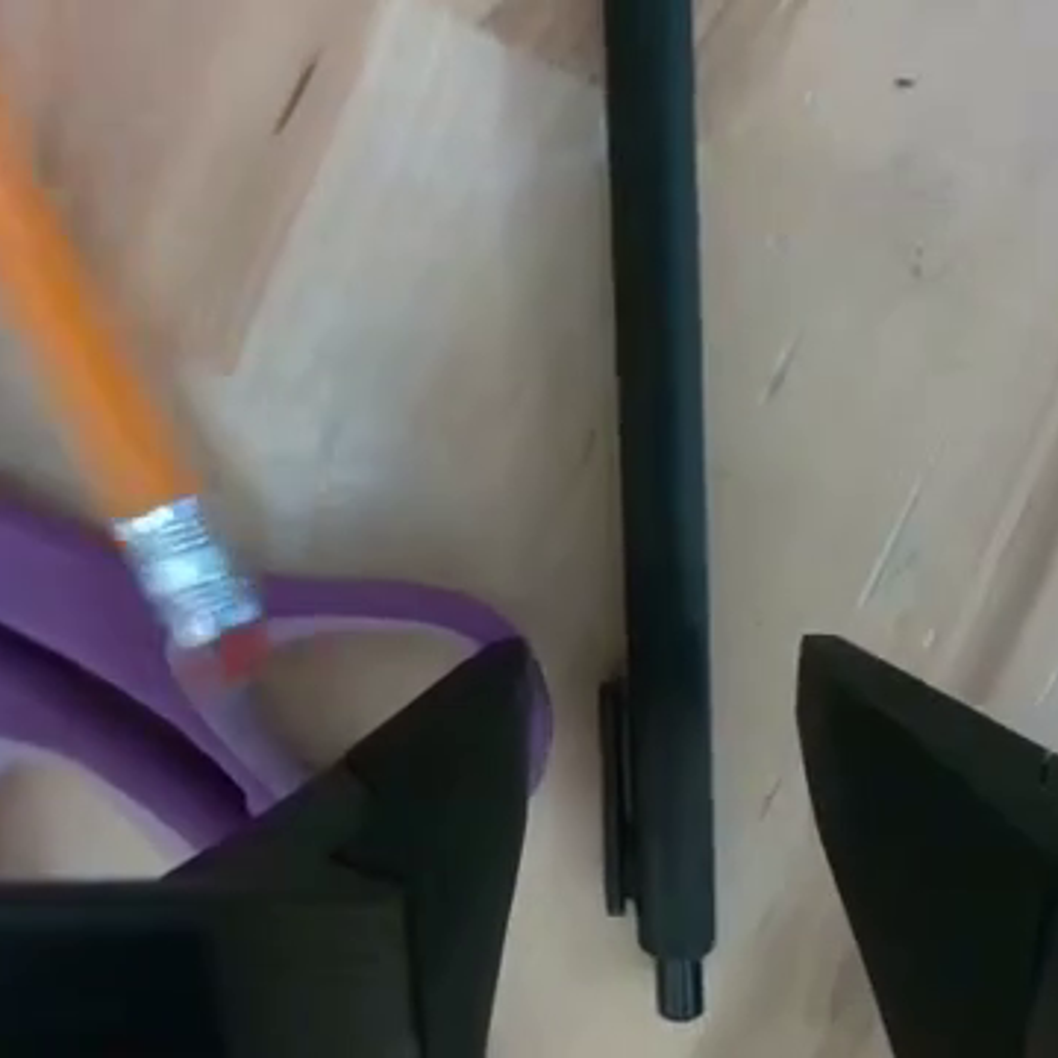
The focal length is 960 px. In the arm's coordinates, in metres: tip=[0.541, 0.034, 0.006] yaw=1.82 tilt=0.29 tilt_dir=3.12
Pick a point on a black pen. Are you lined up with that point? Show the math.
Black pen: at (659, 753)
Spot straight below the gripper: (673, 680)
Offset right in the picture ≈ -0.001 m
Offset up in the picture ≈ -0.009 m
Picture right, in the arm's axes = (cos(yaw), sin(yaw)) = (cos(1.82), sin(1.82)) = (-0.247, 0.969)
Picture up, in the arm's axes = (-sin(yaw), cos(yaw)) = (-0.969, -0.247)
Move = offset right × picture right + offset up × picture up = -0.001 × (-0.247, 0.969) + (-0.009) × (-0.969, -0.247) = (0.009, 0.001) m
New position = tip + move = (0.541, 0.034) + (0.009, 0.001) = (0.550, 0.035) m
Distance to move = √(0.009² + 0.001²) = 0.009 m
Lined up (within 0.02 m)? 0.009 < 0.02, so yes
